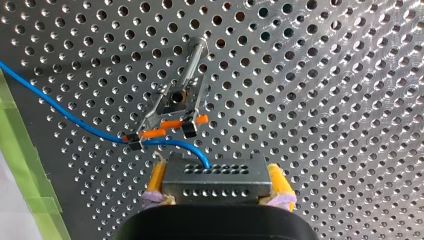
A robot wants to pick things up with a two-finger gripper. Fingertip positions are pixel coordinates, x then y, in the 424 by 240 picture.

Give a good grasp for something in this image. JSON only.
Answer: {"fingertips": [[101, 112], [251, 105]]}

